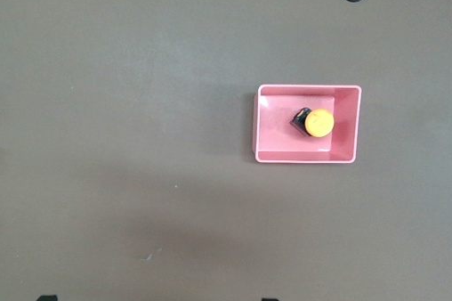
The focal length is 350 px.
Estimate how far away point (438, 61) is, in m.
0.533
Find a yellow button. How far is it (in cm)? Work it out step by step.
Pixel: (318, 122)
Endpoints: (304, 122), (334, 122)
Size in pixels = 334 - 304 = 30 px
Actual size ≈ 4.1 cm
Depth = focal length · actual size / size in pixels = 350 · 4.1 / 30 = 47.8 cm
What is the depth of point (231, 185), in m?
0.572
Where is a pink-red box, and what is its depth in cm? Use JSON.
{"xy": [278, 143], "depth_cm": 55.5}
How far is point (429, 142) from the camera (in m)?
0.555
